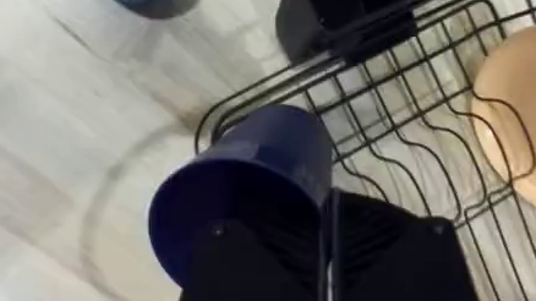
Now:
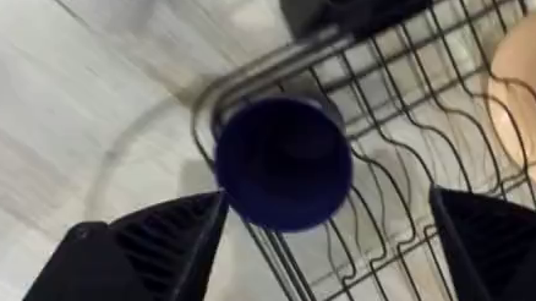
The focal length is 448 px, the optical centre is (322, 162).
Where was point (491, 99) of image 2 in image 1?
[475, 117]
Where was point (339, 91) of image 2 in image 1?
[332, 111]
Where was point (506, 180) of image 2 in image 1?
[492, 194]
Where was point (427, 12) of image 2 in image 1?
[413, 38]
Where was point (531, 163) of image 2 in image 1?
[516, 177]
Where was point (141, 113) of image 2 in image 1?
[144, 134]
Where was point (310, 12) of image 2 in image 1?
[304, 39]
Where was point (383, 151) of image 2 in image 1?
[375, 167]
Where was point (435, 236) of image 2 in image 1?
hidden
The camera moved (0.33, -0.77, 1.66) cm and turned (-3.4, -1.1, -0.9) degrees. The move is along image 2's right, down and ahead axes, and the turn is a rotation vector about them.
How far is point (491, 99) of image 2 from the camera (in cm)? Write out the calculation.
In image 1: (475, 117)
Lens distortion: small
With the camera's turn undone = (475, 117) rotated by (3.4, 1.1, 0.9) degrees = (487, 92)
Parallax in y = 92 − 99 = -7 px, too small to triangulate
Estimated depth ≈ 38.6 cm
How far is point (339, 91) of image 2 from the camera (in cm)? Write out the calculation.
In image 1: (332, 111)
Lens distortion: small
With the camera's turn undone = (332, 111) rotated by (3.4, 1.1, 0.9) degrees = (342, 84)
Parallax in y = 84 − 91 = -7 px, too small to triangulate
Estimated depth ≈ 36.3 cm
